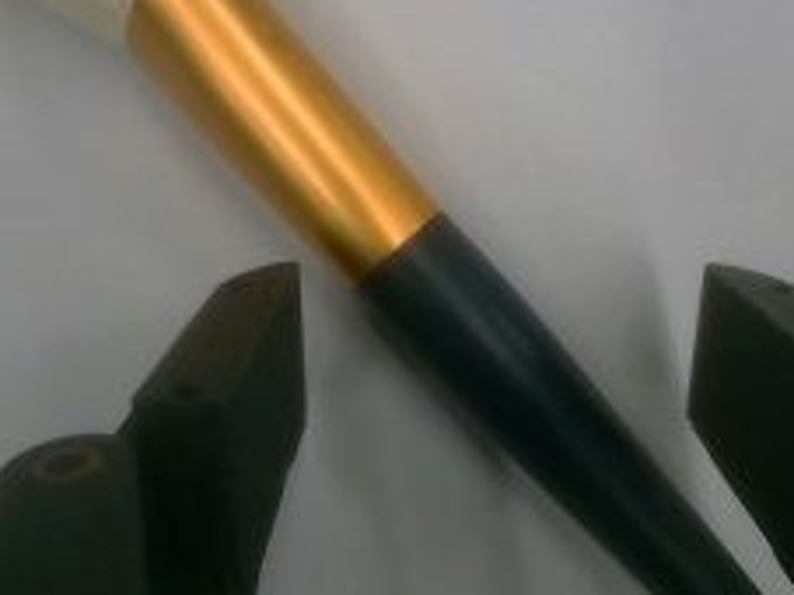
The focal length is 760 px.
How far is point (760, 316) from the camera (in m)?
0.081
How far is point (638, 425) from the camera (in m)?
0.117
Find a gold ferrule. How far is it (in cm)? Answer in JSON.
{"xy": [222, 50], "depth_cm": 9.6}
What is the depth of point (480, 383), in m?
0.100
